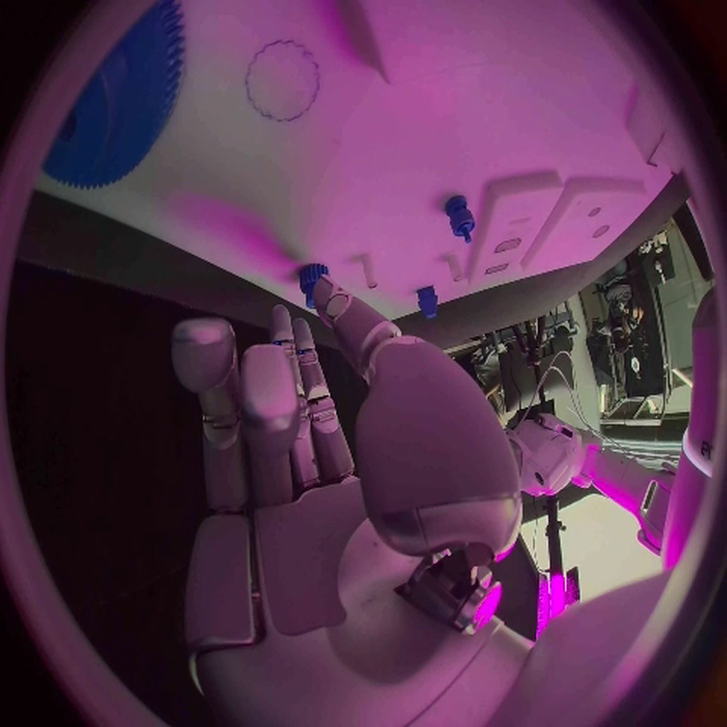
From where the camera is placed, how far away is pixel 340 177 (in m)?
0.077

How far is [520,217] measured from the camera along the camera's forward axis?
0.097 meters

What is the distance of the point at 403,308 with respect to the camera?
0.251 metres

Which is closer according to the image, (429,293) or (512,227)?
(512,227)

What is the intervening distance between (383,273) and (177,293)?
6.70 inches

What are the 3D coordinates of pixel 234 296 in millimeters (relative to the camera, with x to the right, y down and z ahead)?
(-106, -46, 152)

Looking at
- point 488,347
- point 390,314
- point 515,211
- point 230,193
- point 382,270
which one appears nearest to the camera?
point 230,193

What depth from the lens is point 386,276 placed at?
170 mm

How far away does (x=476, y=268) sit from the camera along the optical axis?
160mm

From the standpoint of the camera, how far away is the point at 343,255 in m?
0.132

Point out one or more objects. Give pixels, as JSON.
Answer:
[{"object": "blue gear", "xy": [114, 99]}]

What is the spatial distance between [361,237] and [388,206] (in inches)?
0.99

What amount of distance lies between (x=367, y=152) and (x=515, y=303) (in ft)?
1.300

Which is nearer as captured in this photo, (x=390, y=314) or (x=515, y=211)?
(x=515, y=211)

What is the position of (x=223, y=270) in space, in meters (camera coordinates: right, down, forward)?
(-0.093, -0.052, 0.118)

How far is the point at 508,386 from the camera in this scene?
1.254m

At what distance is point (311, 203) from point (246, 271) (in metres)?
0.064

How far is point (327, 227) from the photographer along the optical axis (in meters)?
0.105
